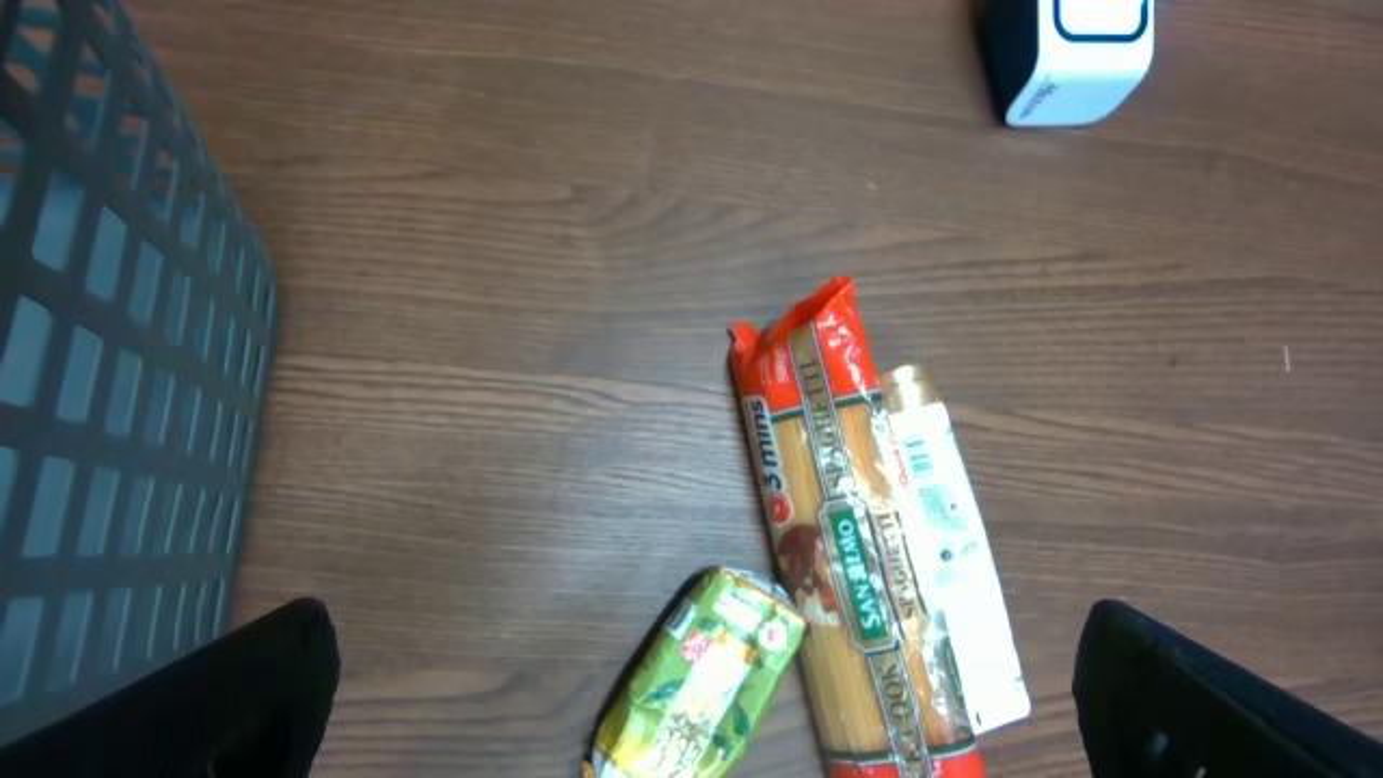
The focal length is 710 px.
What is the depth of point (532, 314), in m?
0.416
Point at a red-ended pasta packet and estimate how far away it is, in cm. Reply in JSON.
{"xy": [843, 541], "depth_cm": 36.9}
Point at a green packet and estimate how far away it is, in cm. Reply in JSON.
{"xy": [714, 660], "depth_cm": 35.7}
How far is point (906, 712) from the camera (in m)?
0.349
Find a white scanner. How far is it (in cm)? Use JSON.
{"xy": [1070, 55], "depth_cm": 45.6}
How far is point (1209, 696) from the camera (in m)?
0.068
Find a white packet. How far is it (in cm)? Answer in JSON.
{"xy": [951, 562], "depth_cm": 39.0}
